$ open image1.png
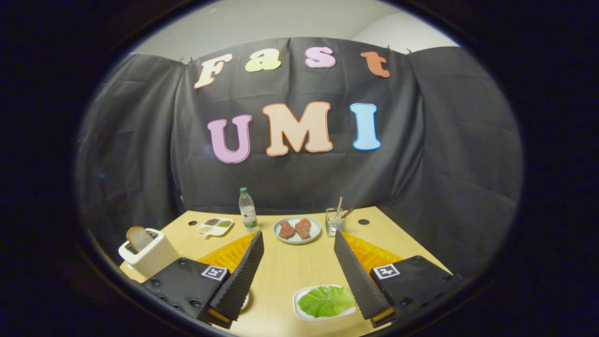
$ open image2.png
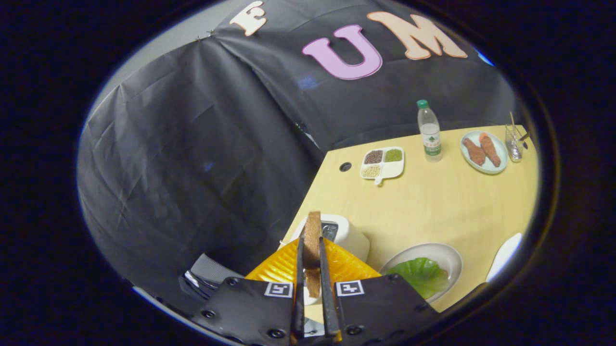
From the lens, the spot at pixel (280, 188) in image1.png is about 89.5 centimeters away.
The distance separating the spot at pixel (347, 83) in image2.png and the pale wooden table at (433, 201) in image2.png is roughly 65.4 centimeters.
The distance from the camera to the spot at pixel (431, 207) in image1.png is 73.9 centimeters.
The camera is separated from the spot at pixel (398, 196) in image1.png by 87.6 centimeters.
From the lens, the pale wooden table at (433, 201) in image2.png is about 33.4 centimeters away.
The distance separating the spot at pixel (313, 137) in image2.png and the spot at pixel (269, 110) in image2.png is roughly 31.7 centimeters.
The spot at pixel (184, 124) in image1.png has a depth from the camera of 77.3 centimeters.
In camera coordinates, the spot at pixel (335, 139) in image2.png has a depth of 87.9 centimeters.
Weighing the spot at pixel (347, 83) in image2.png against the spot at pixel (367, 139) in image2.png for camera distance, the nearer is the spot at pixel (347, 83) in image2.png.
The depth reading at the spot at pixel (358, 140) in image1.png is 83.6 centimeters.
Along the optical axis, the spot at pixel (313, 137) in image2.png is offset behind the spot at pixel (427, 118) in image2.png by 59.3 centimeters.
